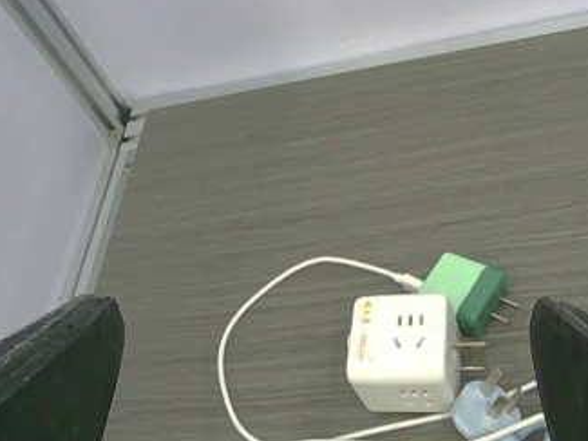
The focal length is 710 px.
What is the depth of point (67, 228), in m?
0.66
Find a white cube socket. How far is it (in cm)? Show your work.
Position in the image: (406, 351)
Edges: (403, 295), (403, 412)
Apparent size = 412 - 295 = 117 px
Actual size ≈ 7.0 cm
Depth = focal length × actual size / apparent size = 710 × 7.0 / 117 = 42.5 cm
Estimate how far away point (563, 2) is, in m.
0.62
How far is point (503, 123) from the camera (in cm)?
55.4
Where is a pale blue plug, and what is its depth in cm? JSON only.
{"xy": [489, 409], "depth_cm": 39.1}
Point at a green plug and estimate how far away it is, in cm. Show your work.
Position in the image: (464, 293)
Edges: (440, 260), (500, 320)
Apparent size = √((500 - 440)² + (320 - 260)²) = 85 px
Actual size ≈ 5.4 cm
Depth = focal length × actual size / apparent size = 710 × 5.4 / 85 = 45.1 cm
